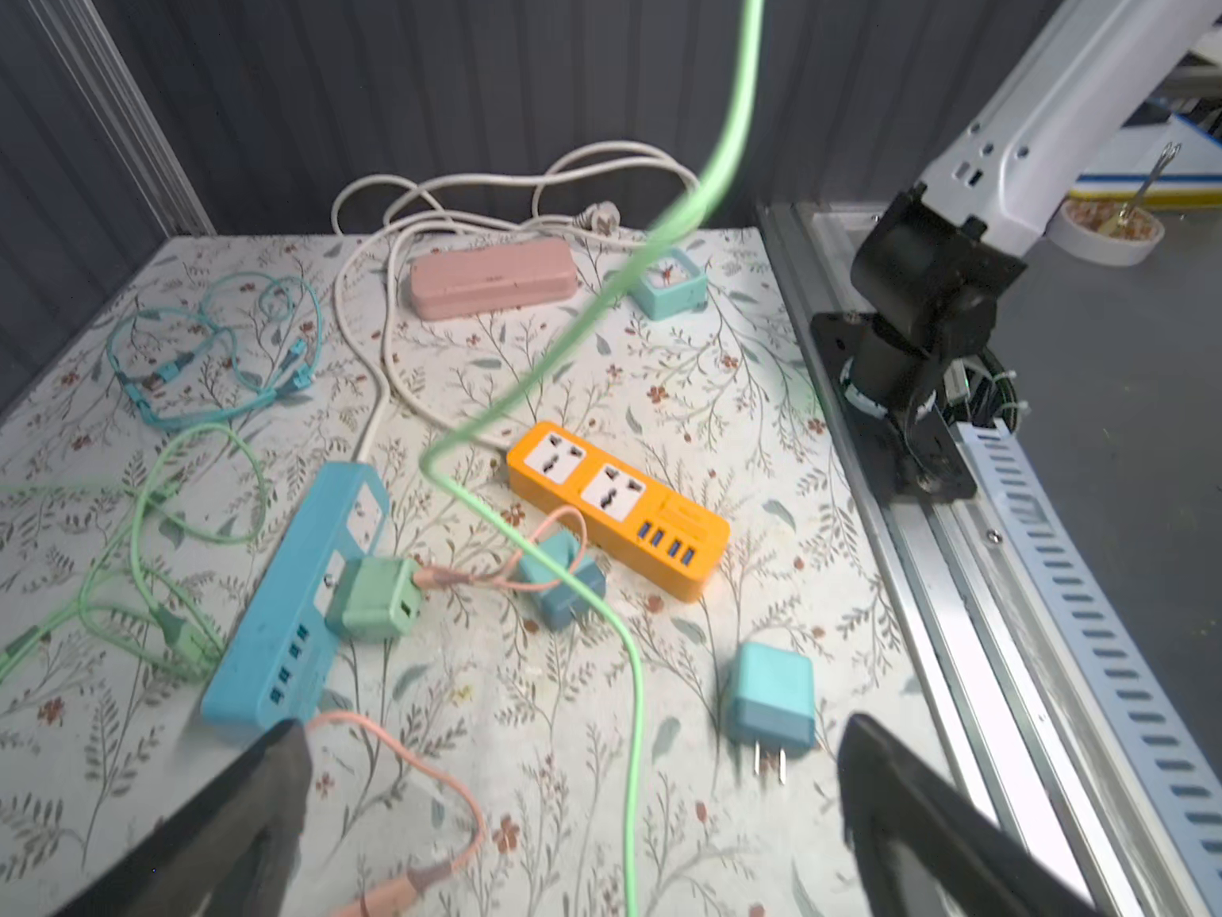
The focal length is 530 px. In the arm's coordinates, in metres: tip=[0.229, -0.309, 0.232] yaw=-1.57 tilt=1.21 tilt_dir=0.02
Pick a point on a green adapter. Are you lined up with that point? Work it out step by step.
Green adapter: at (376, 600)
Where the gripper would land, going straight down: (598, 878)
Error right in the image ~ -0.122 m
Error up in the image ~ 0.115 m
Image right, in the arm's axes = (cos(yaw), sin(yaw)) = (cos(-1.57), sin(-1.57)) = (0.001, -1.000)
Image up, in the arm's axes = (-sin(yaw), cos(yaw)) = (1.000, 0.001)
Move = error right * image right + error up * image up = -0.122 * (0.001, -1.000) + 0.115 * (1.000, 0.001) = (0.115, 0.122) m
Target = tip + move = (0.229, -0.309) + (0.115, 0.122) = (0.344, -0.187) m
Length of the move = sqrt(0.115**2 + 0.122**2) = 0.168 m
Lined up (within 0.02 m)? 0.168 >= 0.02, so no
